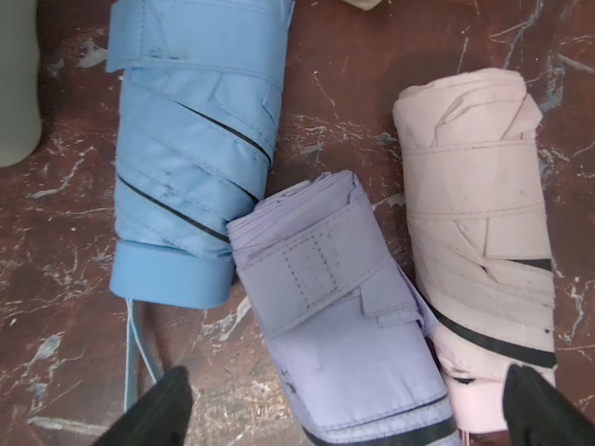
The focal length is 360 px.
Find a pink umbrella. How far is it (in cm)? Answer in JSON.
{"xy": [478, 205], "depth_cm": 15.9}
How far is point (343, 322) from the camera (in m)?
0.154
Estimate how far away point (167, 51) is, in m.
0.157
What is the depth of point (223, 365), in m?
0.188
